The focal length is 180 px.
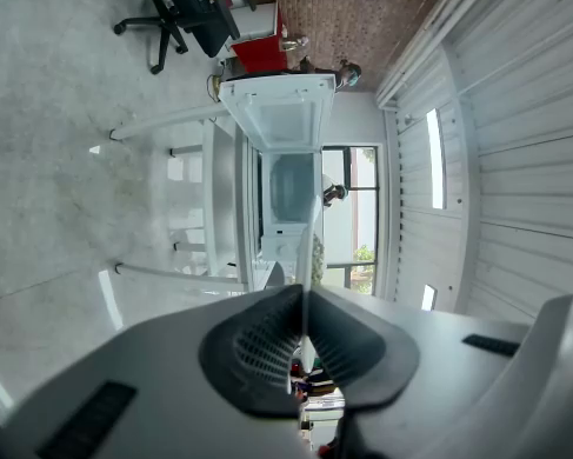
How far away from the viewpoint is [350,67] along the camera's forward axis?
1.24 metres

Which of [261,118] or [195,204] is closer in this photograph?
[261,118]

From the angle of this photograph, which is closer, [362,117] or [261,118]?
[261,118]

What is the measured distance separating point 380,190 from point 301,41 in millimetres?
2756

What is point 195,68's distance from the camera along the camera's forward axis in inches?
41.80

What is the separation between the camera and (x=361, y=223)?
3.25 metres

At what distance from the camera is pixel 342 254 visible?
11.139ft

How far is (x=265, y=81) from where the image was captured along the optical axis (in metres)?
0.25

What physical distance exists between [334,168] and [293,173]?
281.3cm

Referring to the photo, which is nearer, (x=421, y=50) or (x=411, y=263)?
(x=421, y=50)

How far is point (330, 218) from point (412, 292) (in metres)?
1.99

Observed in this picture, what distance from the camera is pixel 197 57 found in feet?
3.35

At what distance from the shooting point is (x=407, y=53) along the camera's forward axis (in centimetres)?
128.5

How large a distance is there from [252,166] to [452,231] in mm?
2350

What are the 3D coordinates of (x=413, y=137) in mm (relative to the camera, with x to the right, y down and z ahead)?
(2004, -1403, 2129)

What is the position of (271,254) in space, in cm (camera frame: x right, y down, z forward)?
(-5.3, 8.8, 61.8)

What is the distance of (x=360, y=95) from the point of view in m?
2.61

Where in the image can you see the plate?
(312,252)
